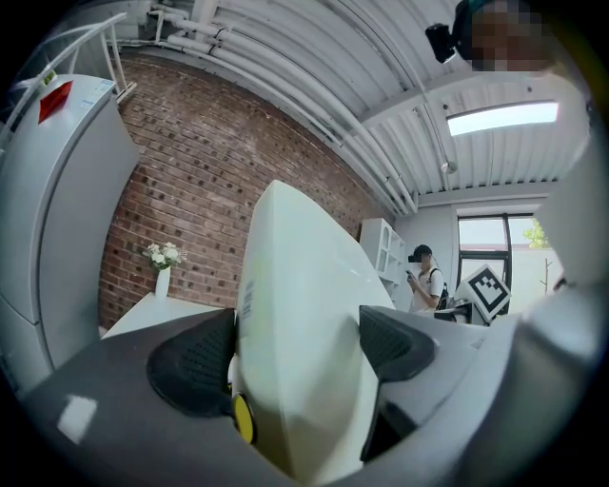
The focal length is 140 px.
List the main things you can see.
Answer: A pale object in the gripper, a vase of flowers, a brick wall, a grey cabinet, white shelves, people, a window, a ceiling light and a black-and-white marker.
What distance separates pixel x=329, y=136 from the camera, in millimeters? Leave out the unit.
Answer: 1320
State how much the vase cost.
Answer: I can't tell what the vase cost from the photo.
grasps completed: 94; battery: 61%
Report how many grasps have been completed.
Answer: 94 grasps have been completed.
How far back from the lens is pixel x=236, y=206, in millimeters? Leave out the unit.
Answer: 943
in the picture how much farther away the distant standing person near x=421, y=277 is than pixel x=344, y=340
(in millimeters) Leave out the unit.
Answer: 1210
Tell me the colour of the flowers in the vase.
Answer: The flowers are white.
